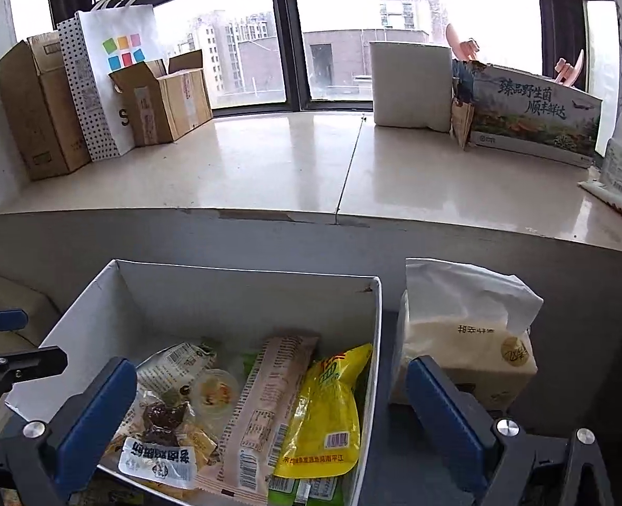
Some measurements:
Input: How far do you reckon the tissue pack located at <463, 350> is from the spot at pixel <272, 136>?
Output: 20.7 in
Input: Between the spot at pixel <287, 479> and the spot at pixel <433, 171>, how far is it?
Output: 16.4 in
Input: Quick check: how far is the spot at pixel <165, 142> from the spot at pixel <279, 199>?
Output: 18.6 in
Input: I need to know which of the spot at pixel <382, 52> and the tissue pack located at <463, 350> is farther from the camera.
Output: the spot at pixel <382, 52>
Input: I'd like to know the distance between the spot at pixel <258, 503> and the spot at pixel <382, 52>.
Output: 27.2 in
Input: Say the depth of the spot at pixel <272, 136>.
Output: 24.2 in
